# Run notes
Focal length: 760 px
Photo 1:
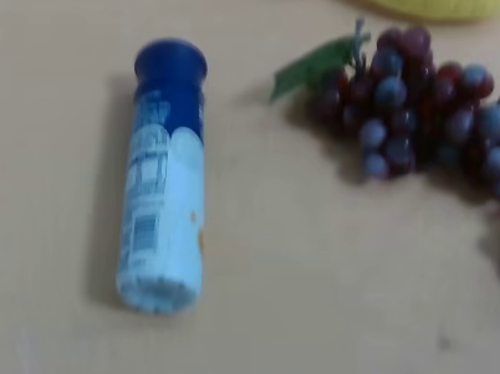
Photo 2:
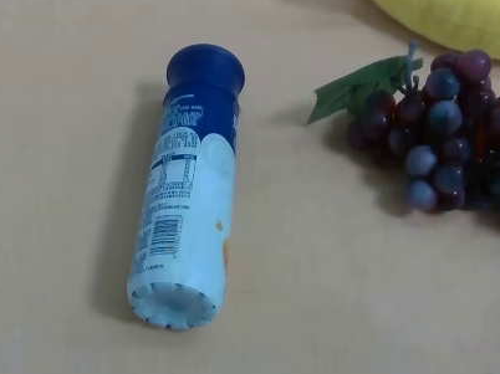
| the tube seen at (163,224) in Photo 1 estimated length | 7.0 in |
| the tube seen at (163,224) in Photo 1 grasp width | 1.8 in |
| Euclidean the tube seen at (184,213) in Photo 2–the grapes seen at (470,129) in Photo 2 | 6.9 in |
